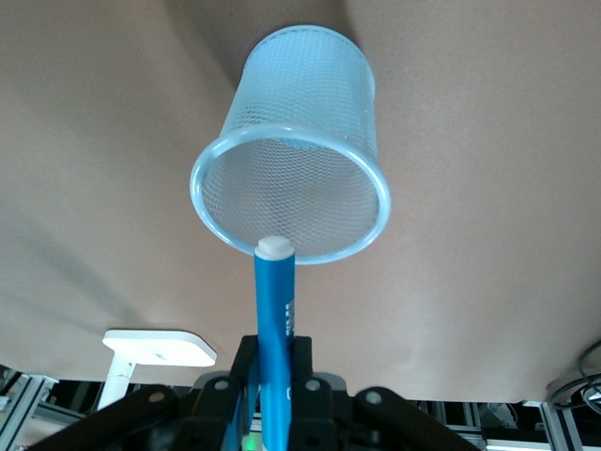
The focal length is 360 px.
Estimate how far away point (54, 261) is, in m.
0.42
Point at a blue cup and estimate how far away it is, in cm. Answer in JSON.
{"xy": [310, 113], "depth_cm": 13.8}
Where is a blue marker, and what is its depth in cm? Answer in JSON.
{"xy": [273, 329], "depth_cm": 13.9}
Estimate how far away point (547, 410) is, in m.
0.64
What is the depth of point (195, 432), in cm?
9.0
